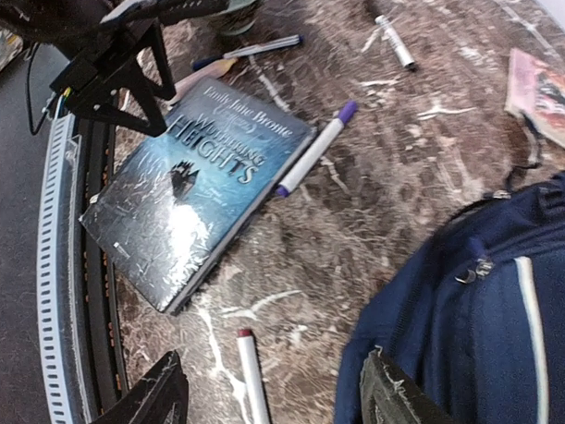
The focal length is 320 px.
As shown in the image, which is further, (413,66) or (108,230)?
(413,66)

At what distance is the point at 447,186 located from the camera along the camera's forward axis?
0.882 ft

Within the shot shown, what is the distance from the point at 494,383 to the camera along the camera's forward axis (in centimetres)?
14.8

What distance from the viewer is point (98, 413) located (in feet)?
0.79

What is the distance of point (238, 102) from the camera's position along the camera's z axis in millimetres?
308

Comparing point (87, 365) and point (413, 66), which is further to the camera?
point (413, 66)

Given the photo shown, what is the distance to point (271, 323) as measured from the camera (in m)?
0.25

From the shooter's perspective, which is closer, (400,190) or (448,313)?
(448,313)

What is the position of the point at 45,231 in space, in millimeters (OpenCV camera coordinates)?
(-294, 24, 318)

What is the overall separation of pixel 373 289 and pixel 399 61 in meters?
0.26

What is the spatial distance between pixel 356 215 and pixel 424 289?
97 millimetres

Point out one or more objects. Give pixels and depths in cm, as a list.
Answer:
- bag (490, 304): 16.6 cm
- red-capped marker (254, 379): 23.4 cm
- purple-capped marker (314, 149): 29.0 cm

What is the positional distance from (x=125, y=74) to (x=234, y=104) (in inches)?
5.20

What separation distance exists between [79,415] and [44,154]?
349 mm

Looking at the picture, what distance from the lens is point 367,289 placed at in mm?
251

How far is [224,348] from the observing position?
0.822 feet

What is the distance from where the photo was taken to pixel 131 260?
0.27 metres

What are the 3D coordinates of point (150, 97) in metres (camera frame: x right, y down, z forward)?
(-0.103, -0.090, 0.223)
